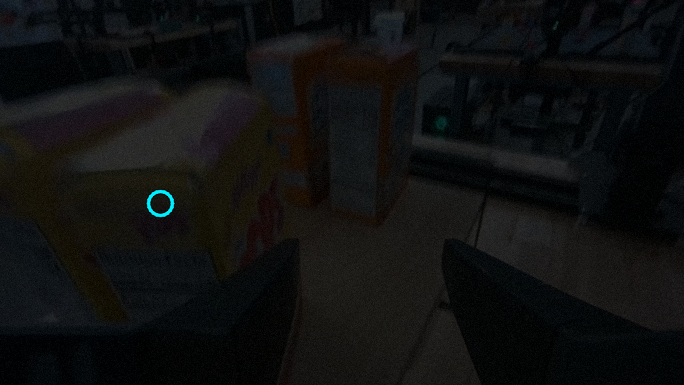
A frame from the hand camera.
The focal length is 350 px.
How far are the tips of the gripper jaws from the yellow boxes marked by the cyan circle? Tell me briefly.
6.4 centimetres, roughly.

